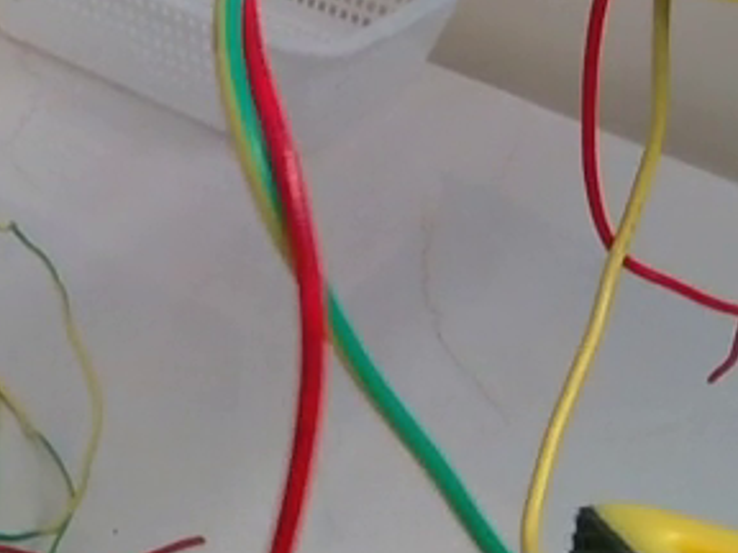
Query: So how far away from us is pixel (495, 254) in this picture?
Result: Its depth is about 61.1 centimetres.
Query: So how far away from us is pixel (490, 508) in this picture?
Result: Its depth is about 46.0 centimetres.
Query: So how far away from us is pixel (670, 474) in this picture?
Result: Its depth is about 49.5 centimetres.
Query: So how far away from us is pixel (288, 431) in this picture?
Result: Its depth is about 47.4 centimetres.
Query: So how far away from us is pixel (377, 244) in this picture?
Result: Its depth is about 60.0 centimetres.
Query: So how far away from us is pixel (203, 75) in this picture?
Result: Its depth is about 62.5 centimetres.
